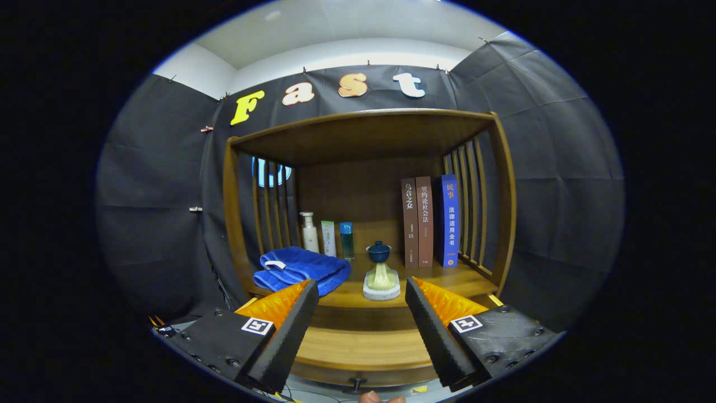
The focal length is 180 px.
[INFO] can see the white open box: no
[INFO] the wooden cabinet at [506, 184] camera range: 25 cm
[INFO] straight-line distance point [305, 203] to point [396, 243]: 36 cm
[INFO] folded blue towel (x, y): [302, 269]
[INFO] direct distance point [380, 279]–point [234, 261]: 30 cm
